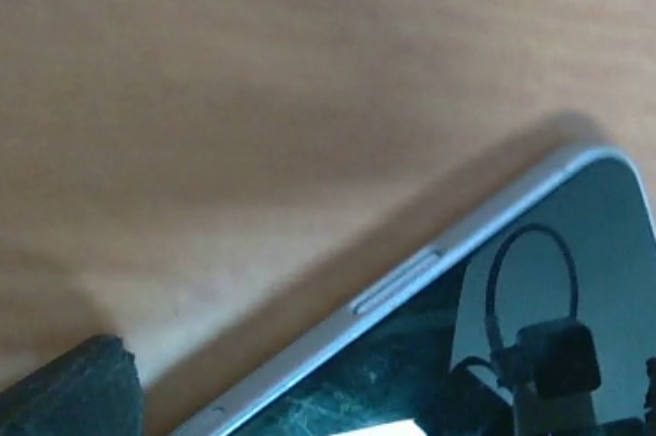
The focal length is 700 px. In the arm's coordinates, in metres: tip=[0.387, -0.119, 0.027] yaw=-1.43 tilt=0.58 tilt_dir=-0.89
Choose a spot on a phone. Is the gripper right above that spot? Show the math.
Phone: at (461, 406)
Spot straight below the gripper: (352, 343)
Error right in the picture ≈ 0.020 m
Error up in the picture ≈ -0.016 m
Picture right, in the arm's axes = (cos(yaw), sin(yaw)) = (cos(-1.43), sin(-1.43)) = (0.140, -0.990)
Picture up, in the arm's axes = (-sin(yaw), cos(yaw)) = (0.990, 0.140)
Move = error right * picture right + error up * picture up = 0.020 * (0.140, -0.990) + (-0.016) * (0.990, 0.140) = (-0.013, -0.022) m
Target = tip + move = (0.387, -0.119) + (-0.013, -0.022) = (0.374, -0.141) m
Length of the move = sqrt((-0.013)^2 + (-0.022)^2) = 0.026 m
Lined up (within 0.02 m)? 0.026 >= 0.02, so no
